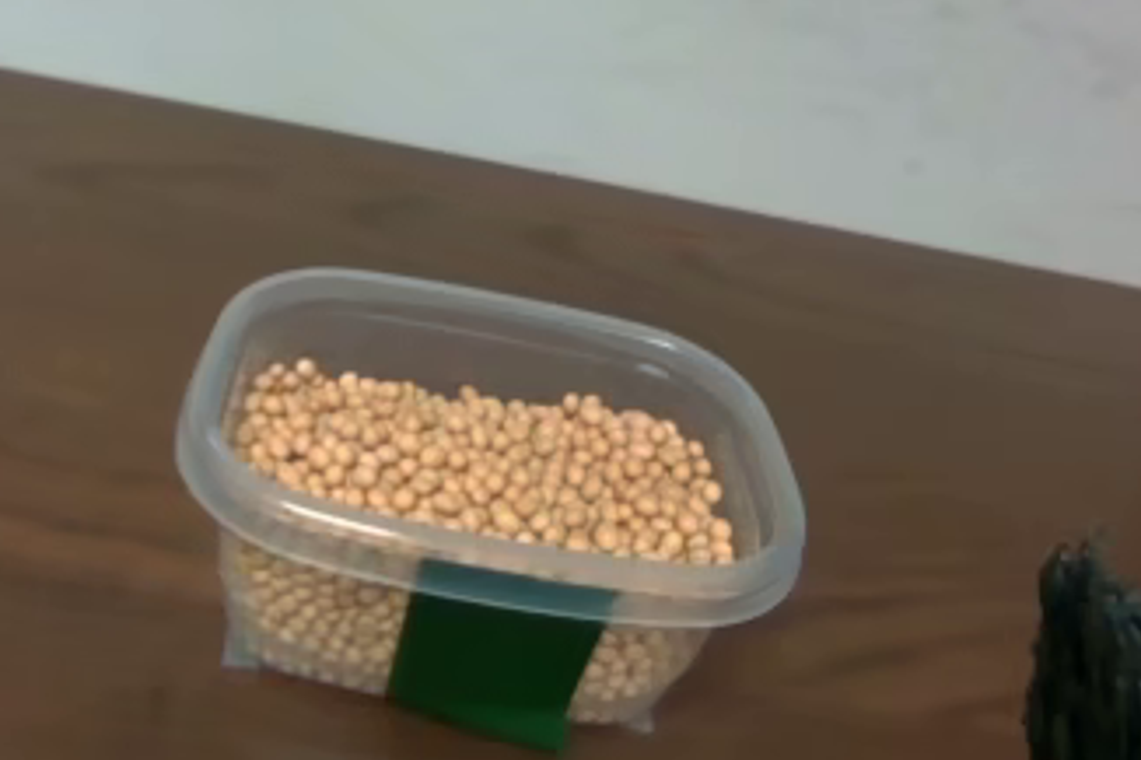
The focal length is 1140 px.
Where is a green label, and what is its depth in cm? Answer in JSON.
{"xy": [488, 670], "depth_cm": 28.1}
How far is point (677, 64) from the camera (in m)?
0.61
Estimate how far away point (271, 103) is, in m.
0.62
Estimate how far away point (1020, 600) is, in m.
0.39
